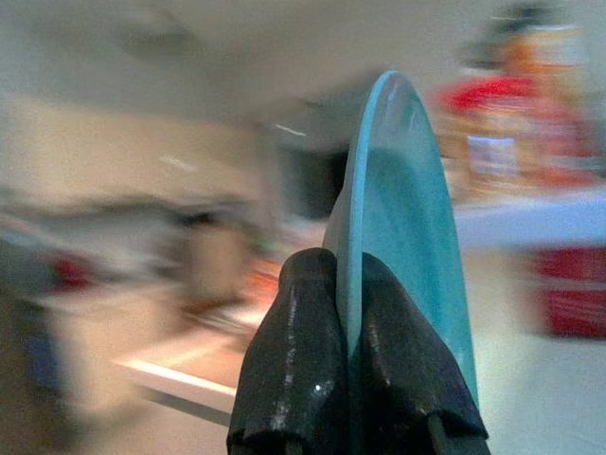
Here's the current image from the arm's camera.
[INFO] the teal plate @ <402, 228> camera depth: 19.7cm
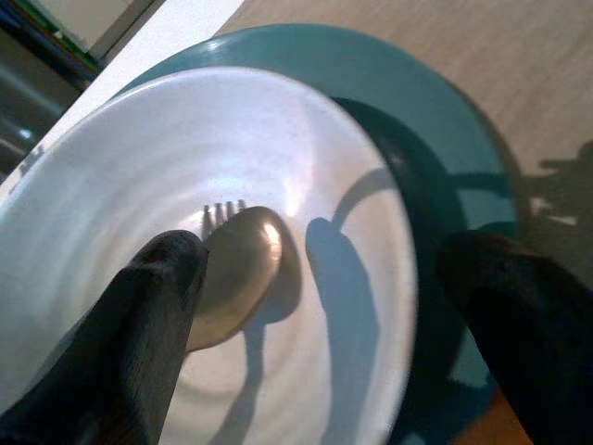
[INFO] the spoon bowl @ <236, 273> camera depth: 13.4cm
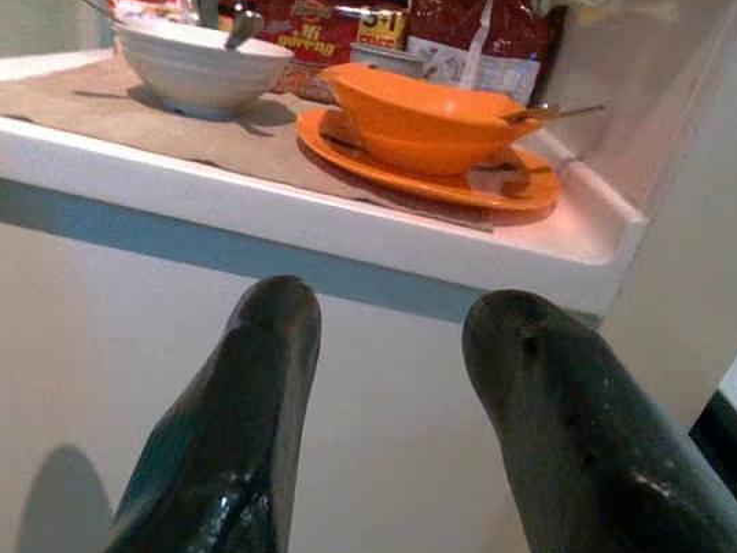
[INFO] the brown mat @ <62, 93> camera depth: 43.6cm
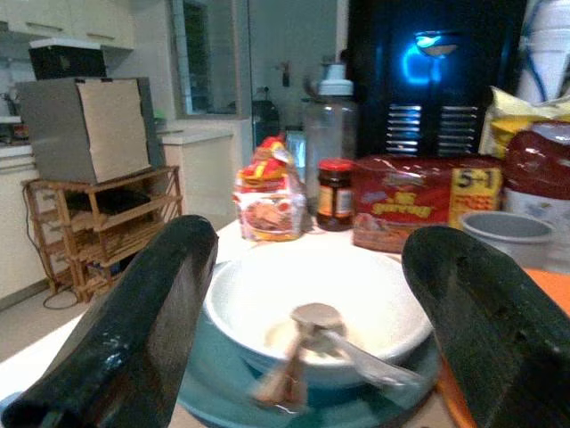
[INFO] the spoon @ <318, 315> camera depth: 29.0cm
